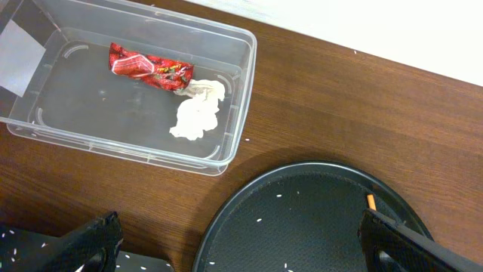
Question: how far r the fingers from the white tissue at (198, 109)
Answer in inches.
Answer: 11.2 inches

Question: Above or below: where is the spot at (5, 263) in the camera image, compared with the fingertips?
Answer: below

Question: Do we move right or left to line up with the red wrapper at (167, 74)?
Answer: left

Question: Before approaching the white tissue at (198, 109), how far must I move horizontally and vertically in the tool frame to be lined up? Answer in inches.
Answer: left 2.5 inches, then down 2.0 inches

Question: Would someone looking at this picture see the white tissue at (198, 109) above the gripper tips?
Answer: yes

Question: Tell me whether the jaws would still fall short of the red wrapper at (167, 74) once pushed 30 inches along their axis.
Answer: no

